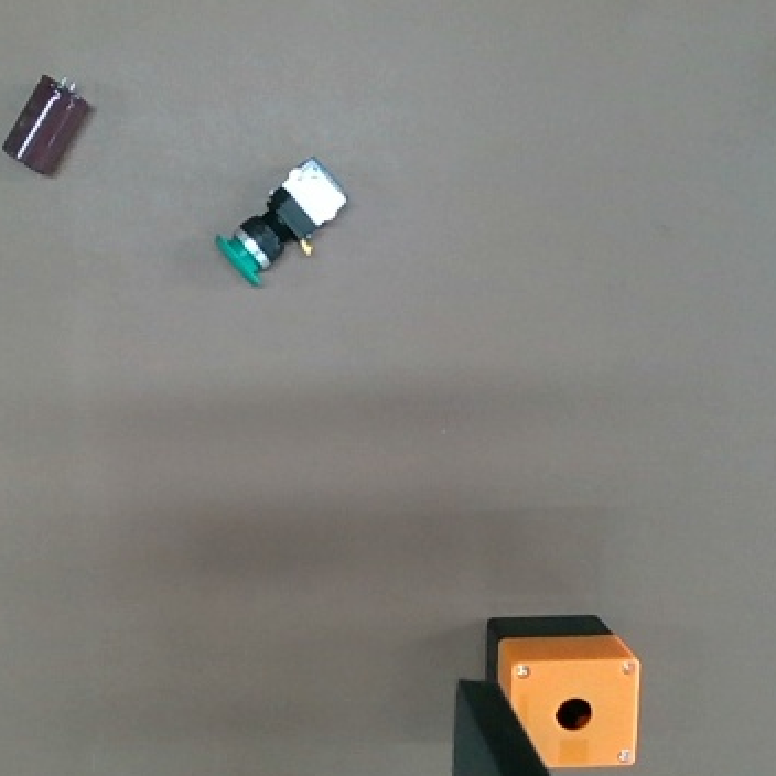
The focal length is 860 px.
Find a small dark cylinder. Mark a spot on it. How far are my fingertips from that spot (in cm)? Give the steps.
Where the fingertips would meet: at (211, 697), depth ≈ 16.4 cm
Small dark cylinder: at (38, 139), depth ≈ 50.2 cm
Ahead = object depth - fingertip depth = 50.2 - 16.4 = 33.8 cm
Right of the fingertips ≈ -12.5 cm
Down from the fingertips ≈ -20.6 cm
Total distance = √(ahead² + right² + down²) = √(33.8² + (-12.5)² + (-20.6)²) = 41.5 cm
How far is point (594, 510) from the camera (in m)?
0.557
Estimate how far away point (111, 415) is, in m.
0.550
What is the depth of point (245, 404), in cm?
54.8
